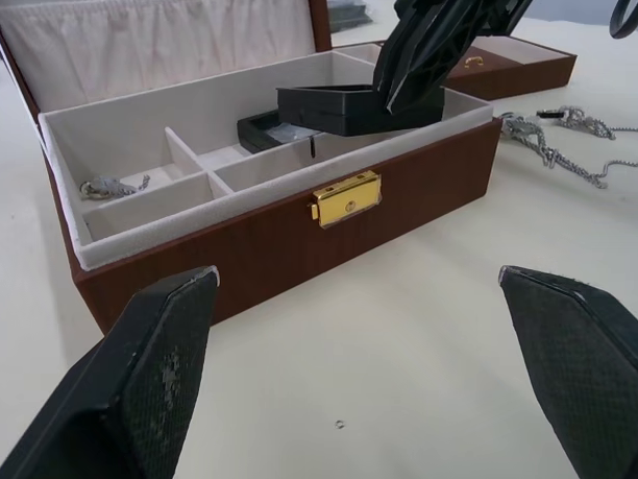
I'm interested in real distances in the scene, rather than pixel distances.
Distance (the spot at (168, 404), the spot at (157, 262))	9.6 centimeters.
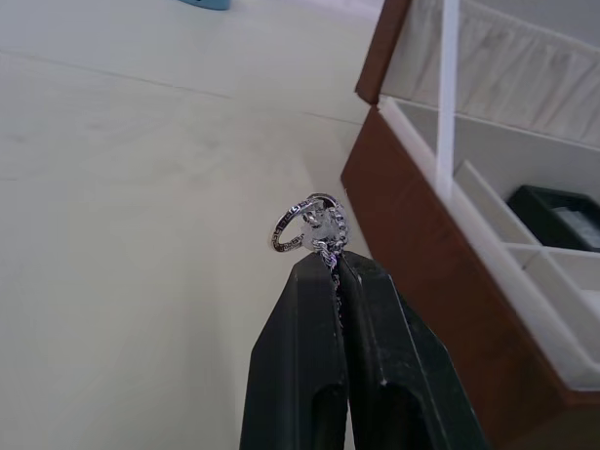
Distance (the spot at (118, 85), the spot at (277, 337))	26.7 centimeters.
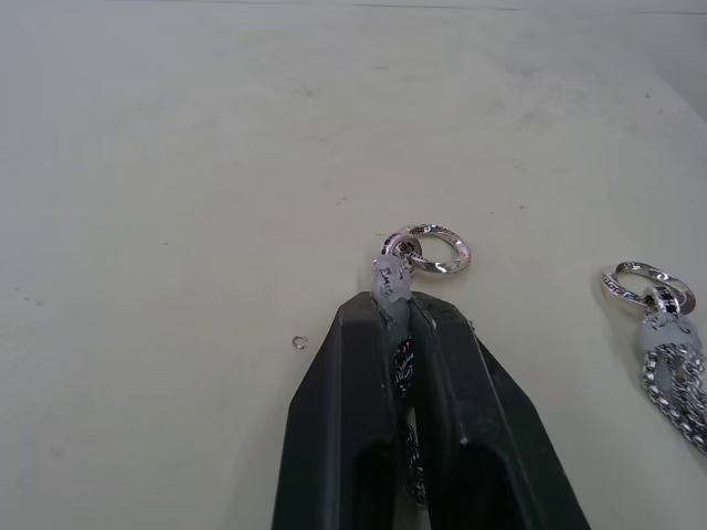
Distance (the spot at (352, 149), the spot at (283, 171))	2.7 centimeters.
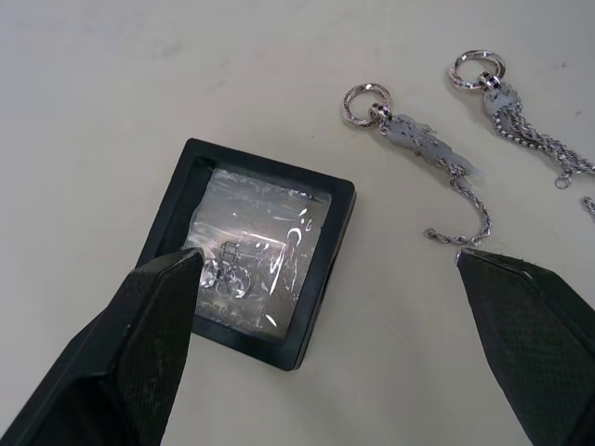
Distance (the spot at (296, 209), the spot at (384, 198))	3.6 centimeters.
